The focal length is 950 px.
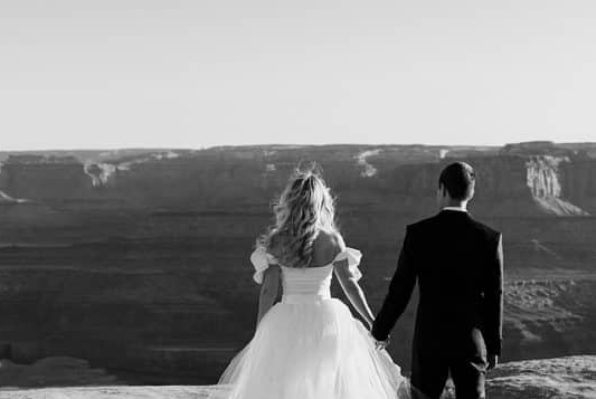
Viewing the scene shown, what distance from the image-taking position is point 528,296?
42.2 metres

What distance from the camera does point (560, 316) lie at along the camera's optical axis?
40218mm

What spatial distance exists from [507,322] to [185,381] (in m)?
13.5

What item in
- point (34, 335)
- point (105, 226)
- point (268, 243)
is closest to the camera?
point (268, 243)

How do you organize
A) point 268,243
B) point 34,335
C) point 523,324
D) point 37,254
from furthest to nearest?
point 37,254
point 34,335
point 523,324
point 268,243

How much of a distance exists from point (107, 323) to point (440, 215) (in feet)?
137

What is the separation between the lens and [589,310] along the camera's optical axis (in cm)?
4172

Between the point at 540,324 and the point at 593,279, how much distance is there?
7799 millimetres

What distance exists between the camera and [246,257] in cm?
5306

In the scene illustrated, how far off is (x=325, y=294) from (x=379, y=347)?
47 cm

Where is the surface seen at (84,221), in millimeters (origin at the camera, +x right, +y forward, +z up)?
(-16949, 77080, -1793)

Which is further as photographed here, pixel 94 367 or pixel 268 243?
pixel 94 367

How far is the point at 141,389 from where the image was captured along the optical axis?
31.4 feet

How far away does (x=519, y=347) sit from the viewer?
36.4 meters

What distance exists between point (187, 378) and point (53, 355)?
8.10 meters

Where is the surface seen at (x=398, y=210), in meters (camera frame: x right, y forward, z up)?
(6.23, 58.35, -0.70)

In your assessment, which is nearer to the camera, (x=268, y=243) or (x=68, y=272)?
(x=268, y=243)

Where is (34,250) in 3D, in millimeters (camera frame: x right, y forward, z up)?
(-15773, 58247, -3096)

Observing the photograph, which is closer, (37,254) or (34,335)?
(34,335)

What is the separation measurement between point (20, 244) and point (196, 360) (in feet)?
121

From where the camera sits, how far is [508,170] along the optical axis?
62119mm

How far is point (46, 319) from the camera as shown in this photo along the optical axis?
47.2 m

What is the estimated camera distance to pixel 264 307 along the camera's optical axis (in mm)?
4993
